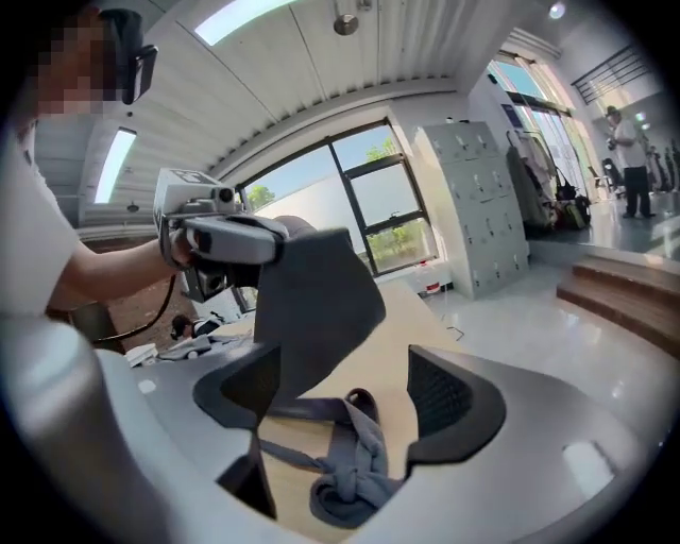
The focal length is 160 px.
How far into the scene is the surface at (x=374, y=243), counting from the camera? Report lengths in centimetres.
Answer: 217 centimetres
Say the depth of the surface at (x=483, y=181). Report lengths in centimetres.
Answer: 115 centimetres
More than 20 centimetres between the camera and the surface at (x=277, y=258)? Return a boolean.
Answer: false
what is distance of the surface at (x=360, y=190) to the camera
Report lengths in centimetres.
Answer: 205 centimetres
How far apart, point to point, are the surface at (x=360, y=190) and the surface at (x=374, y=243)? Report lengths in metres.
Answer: 0.76 metres
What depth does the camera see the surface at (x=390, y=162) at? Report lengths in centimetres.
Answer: 189 centimetres
